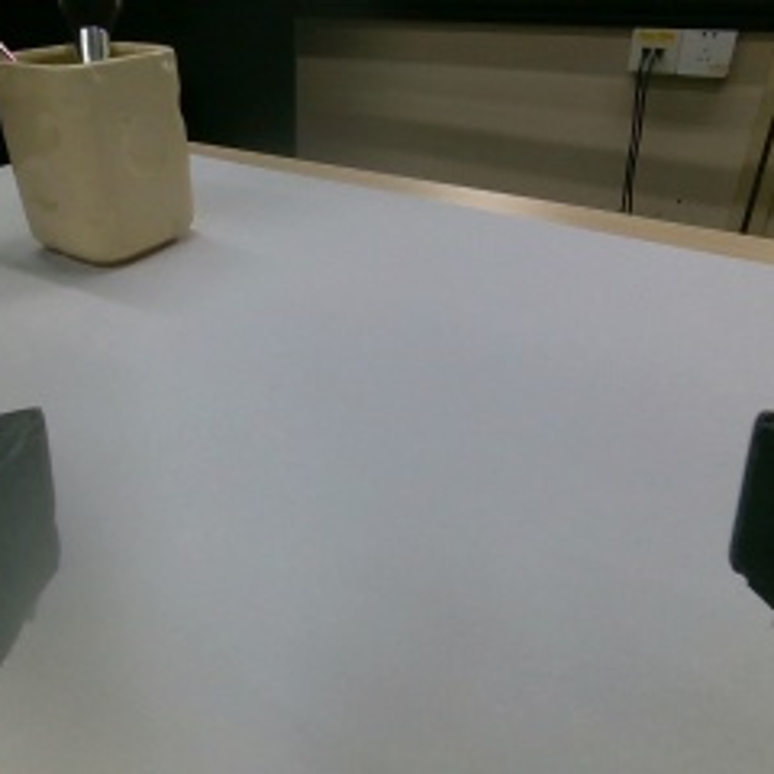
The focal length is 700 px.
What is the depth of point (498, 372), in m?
0.29
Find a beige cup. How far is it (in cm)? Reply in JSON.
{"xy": [95, 127], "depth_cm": 36.0}
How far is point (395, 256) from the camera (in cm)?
39.8
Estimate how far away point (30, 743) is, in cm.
16.3
